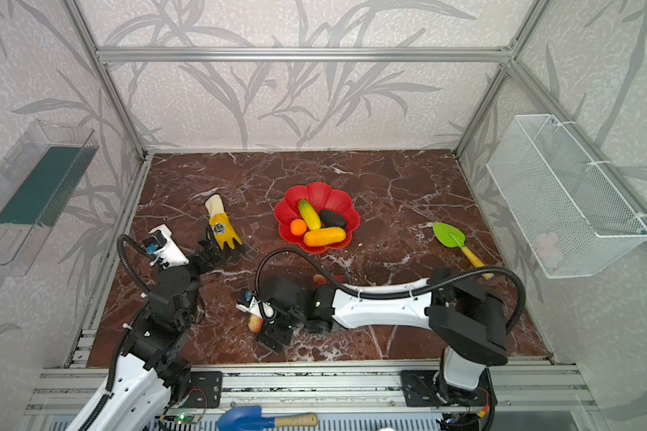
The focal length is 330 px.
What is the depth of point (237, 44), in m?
0.961
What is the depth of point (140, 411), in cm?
58.0
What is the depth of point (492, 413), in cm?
71.9
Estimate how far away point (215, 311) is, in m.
0.872
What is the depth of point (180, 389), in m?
0.658
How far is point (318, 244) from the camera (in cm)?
96.1
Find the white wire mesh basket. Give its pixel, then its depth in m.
(586, 228), 0.615 m
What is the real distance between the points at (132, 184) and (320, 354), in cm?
85.0
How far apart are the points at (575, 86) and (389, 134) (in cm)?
54.3
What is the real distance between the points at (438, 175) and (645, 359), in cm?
66.3
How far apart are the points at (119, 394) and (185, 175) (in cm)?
75.5
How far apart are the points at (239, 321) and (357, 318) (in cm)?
39.1
